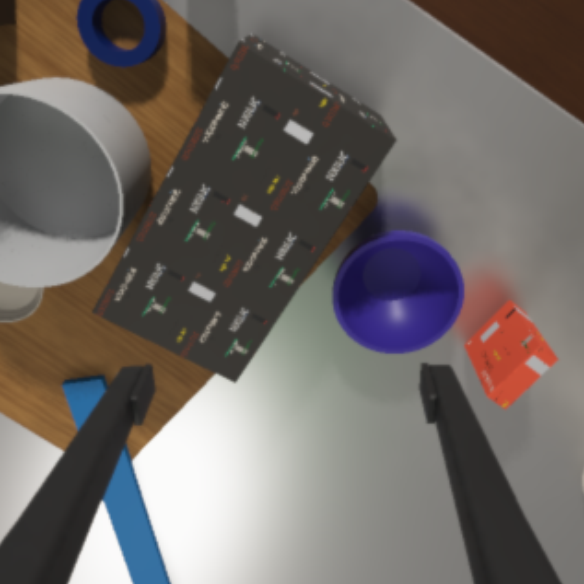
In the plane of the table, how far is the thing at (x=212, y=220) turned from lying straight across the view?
approx. 59 degrees
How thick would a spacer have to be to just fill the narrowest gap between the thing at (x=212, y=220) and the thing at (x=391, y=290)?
approx. 1.0 inches
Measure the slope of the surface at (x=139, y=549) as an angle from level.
approx. 0 degrees
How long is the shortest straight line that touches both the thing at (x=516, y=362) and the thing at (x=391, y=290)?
approx. 1.6 inches
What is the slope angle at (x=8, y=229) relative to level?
approx. 88 degrees
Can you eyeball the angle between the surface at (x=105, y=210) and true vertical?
approx. 90 degrees
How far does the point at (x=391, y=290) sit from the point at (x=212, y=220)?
approx. 6.5 inches
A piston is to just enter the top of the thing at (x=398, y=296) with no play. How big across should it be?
approx. 3.3 inches
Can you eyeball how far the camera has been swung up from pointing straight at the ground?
approx. 26 degrees
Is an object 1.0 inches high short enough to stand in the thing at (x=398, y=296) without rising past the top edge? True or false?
true
